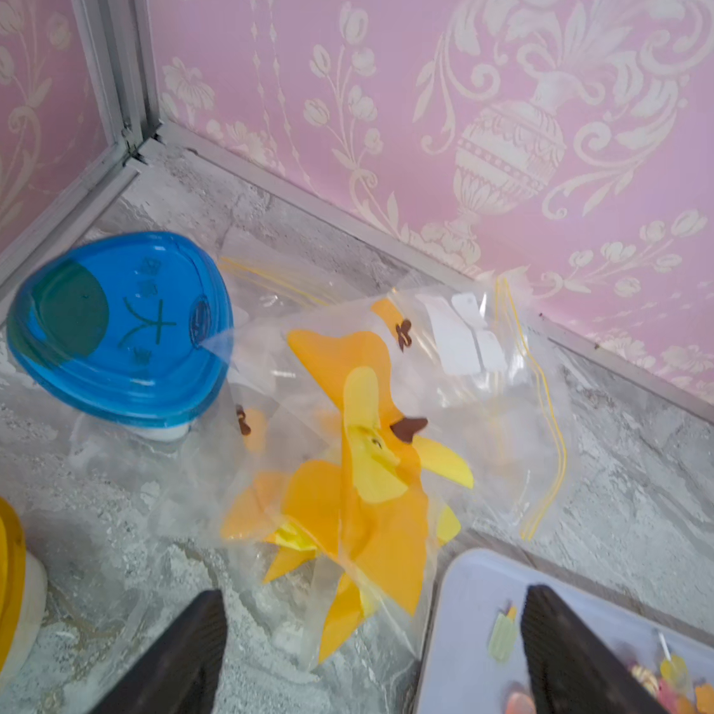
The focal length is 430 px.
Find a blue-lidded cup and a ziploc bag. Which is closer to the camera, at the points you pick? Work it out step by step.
Blue-lidded cup: at (115, 328), depth ≈ 20.5 cm
Ziploc bag: at (366, 453), depth ≈ 17.2 cm
Compare the depths: 17.2 < 20.5
Closer to the camera: ziploc bag
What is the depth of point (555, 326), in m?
0.463
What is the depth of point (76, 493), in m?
0.258
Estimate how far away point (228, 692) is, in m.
0.244
